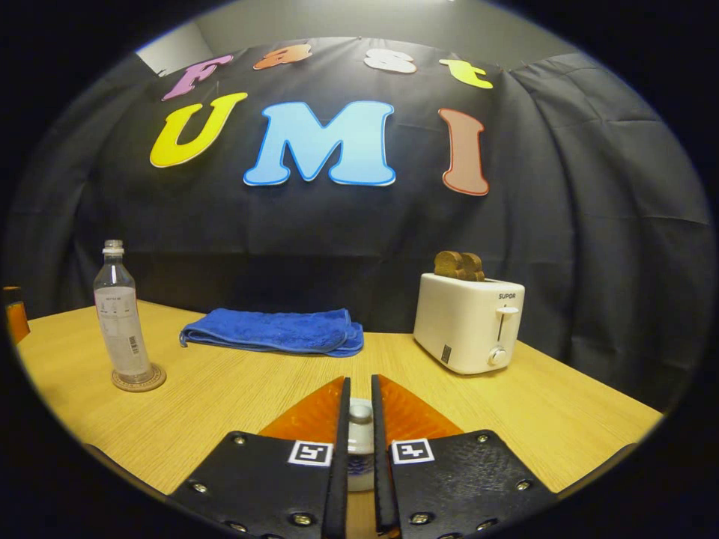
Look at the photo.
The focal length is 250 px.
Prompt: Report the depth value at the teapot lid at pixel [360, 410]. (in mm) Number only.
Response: 97

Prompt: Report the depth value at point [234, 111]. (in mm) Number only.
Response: 466

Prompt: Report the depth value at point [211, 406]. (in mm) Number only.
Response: 196

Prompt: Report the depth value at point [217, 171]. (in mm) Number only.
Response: 469

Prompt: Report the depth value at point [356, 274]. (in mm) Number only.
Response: 525

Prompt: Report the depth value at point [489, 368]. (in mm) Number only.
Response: 303

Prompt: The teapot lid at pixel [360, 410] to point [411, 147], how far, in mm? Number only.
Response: 607

